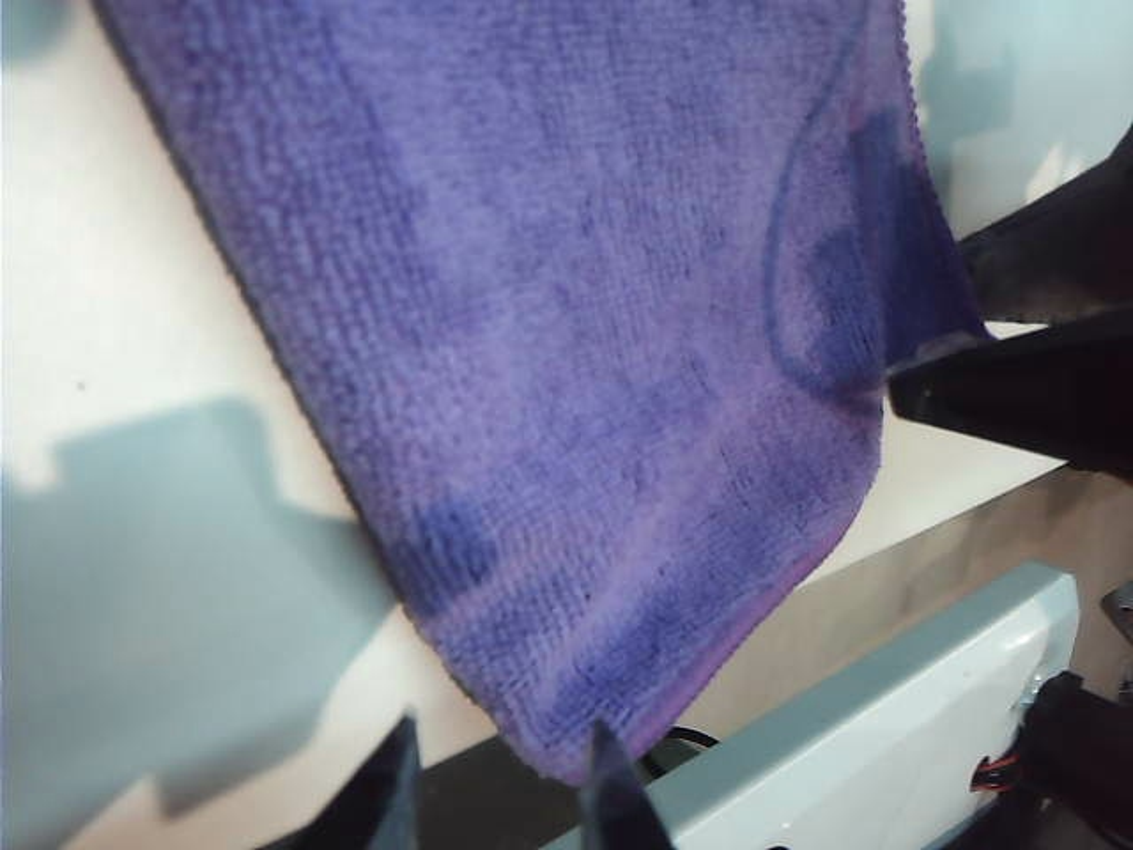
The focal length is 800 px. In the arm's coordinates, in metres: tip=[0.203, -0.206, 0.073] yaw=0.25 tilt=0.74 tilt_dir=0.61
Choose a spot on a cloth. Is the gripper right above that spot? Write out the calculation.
Cloth: at (585, 355)
Spot straight below the gripper: (335, 600)
Gap right in the image ≈ 0.046 m
Gap up in the image ≈ 0.037 m
Image right, in the arm's axes = (cos(yaw), sin(yaw)) = (cos(0.25), sin(0.25)) = (0.969, 0.247)
Image up, in the arm's axes = (-sin(yaw), cos(yaw)) = (-0.247, 0.969)
Move = gap right · image right + gap up · image up = 0.046 · (0.969, 0.247) + 0.037 · (-0.247, 0.969) = (0.035, 0.047) m
Goal = tip + move = (0.203, -0.206) + (0.035, 0.047) = (0.238, -0.159) m
Distance to move = √(0.035² + 0.047²) = 0.059 m
Lined up (within 0.02 m)? 0.059 ≥ 0.02, so no
